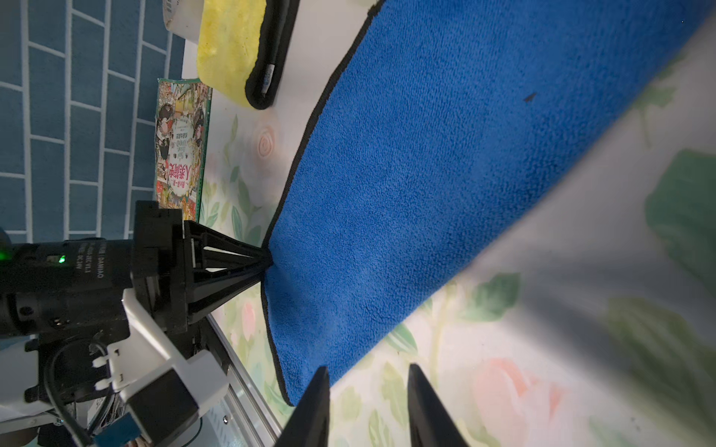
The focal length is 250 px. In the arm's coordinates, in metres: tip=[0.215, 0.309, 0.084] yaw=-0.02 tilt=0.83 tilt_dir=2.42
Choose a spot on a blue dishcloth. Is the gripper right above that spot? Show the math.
Blue dishcloth: pixel (478, 92)
Going straight down, the gripper lands at: (440, 325)
Error right in the picture ~ 0.025 m
Error up in the picture ~ 0.121 m
Picture right, in the arm's axes = (cos(yaw), sin(yaw)) = (cos(-0.02), sin(-0.02)) = (1.000, -0.020)
Picture up, in the arm's axes = (-sin(yaw), cos(yaw)) = (0.020, 1.000)
Move = error right * picture right + error up * picture up = 0.025 * (1.000, -0.020) + 0.121 * (0.020, 1.000) = (0.027, 0.120) m
New position = tip + move = (0.215, 0.309) + (0.027, 0.120) = (0.242, 0.429) m
Length of the move = sqrt(0.027**2 + 0.120**2) = 0.123 m
Lined up (within 0.02 m)? 0.123 >= 0.02, so no
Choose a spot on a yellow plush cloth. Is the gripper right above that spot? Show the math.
Yellow plush cloth: pixel (232, 19)
Going straight down, the gripper lands at: (440, 325)
Error right in the picture ~ -0.223 m
Error up in the picture ~ 0.275 m
Picture right, in the arm's axes = (cos(yaw), sin(yaw)) = (cos(-0.02), sin(-0.02)) = (1.000, -0.020)
Picture up, in the arm's axes = (-sin(yaw), cos(yaw)) = (0.020, 1.000)
Move = error right * picture right + error up * picture up = -0.223 * (1.000, -0.020) + 0.275 * (0.020, 1.000) = (-0.217, 0.279) m
New position = tip + move = (0.215, 0.309) + (-0.217, 0.279) = (-0.002, 0.588) m
Length of the move = sqrt((-0.217)**2 + 0.279**2) = 0.353 m
Lined up (within 0.02 m)? 0.353 >= 0.02, so no
